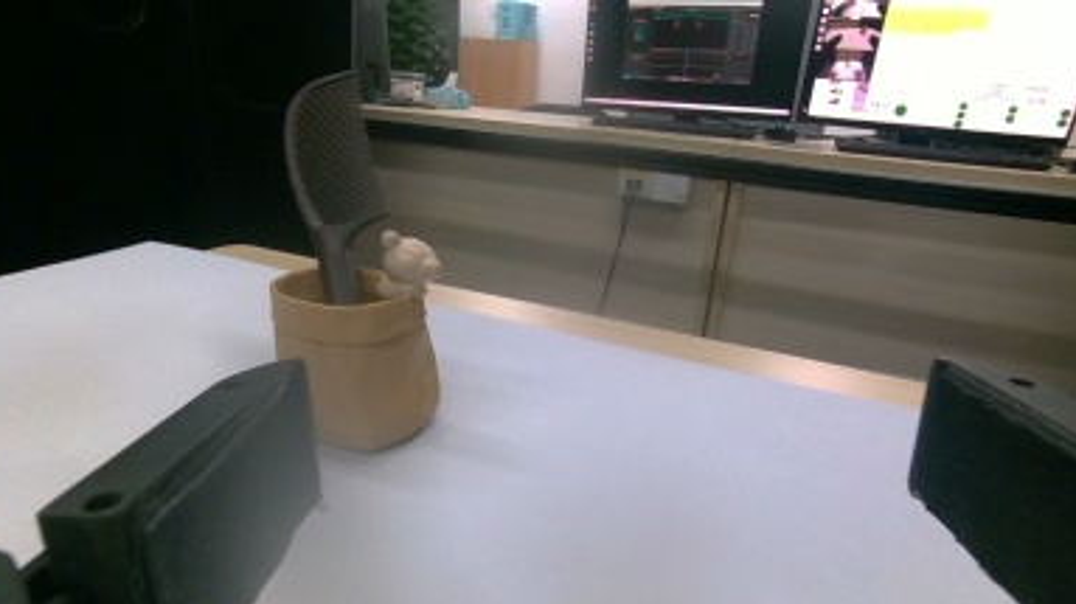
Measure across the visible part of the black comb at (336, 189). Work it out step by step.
True size ≈ 4.4 cm
Edge pixels: (296, 198), (375, 181)
Size in pixels = √((375 - 296)² + (198 - 181)²) = 81 px
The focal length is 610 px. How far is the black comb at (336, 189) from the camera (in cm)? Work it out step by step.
Depth = focal length · true size / size in pixels = 610 · 4.4 / 81 = 33.1 cm
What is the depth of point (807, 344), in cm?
149.1
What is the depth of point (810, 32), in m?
1.547
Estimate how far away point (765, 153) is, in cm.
128.1
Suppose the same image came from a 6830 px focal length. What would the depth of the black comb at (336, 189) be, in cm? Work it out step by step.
Depth = focal length · true size / size in pixels = 6830 · 4.4 / 81 = 371.0 cm
